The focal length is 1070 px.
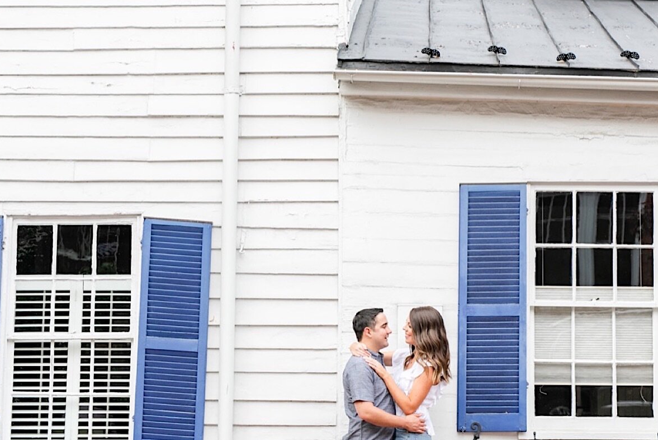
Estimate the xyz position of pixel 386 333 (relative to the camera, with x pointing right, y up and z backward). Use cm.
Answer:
(34, -68, -646)

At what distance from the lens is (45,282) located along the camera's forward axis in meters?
7.45

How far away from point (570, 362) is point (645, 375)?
0.52m

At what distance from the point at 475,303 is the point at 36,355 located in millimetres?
3008

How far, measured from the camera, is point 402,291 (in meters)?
7.23

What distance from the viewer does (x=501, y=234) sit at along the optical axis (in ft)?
23.5

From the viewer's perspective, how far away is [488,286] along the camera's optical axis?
7.14 metres

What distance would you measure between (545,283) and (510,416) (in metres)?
0.93

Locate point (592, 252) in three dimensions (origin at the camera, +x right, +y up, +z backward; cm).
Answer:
(180, -22, -725)

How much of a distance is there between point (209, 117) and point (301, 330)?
5.22ft

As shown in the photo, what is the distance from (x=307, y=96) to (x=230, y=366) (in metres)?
1.90

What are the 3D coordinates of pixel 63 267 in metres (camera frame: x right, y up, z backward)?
(-1.83, -0.32, -7.50)

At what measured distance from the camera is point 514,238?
23.5ft

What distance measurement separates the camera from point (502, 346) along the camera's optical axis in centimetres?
709

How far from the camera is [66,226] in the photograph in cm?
753

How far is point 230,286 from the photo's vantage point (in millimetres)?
7179

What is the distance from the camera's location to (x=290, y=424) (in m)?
7.21

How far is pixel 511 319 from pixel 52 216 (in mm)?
3213
